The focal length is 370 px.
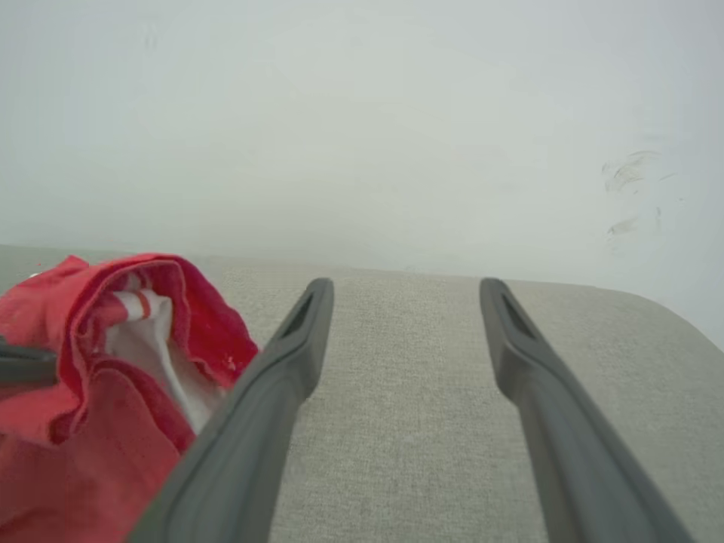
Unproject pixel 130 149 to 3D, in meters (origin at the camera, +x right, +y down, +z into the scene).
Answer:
(-0.376, -0.199, 0.628)

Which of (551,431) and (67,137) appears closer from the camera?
(551,431)

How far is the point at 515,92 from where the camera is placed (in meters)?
0.508

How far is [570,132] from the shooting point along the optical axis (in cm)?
52.0

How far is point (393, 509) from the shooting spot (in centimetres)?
19.6

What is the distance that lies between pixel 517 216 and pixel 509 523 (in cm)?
49.3

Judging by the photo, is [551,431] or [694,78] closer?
[551,431]

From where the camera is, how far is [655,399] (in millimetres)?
263

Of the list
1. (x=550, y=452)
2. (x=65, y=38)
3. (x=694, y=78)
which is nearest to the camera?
(x=550, y=452)

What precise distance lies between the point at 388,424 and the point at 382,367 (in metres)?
0.054

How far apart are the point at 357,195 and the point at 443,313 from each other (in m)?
0.311

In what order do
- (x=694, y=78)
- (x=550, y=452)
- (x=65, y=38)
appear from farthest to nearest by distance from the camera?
(x=65, y=38), (x=694, y=78), (x=550, y=452)

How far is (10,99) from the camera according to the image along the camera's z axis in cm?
61.9

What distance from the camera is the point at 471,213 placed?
59.4 centimetres

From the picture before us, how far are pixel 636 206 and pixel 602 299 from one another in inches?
10.14

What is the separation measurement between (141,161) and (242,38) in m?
0.266

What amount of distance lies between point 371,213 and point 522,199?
0.249 metres

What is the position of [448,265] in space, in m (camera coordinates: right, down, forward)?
(0.154, -0.011, 0.641)

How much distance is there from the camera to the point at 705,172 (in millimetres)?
515

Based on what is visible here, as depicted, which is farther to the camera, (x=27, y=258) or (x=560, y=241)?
(x=560, y=241)

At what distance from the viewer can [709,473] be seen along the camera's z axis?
0.681 feet

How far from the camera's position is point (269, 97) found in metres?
0.560

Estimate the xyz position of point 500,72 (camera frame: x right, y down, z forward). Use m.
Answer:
(0.197, -0.285, 0.500)
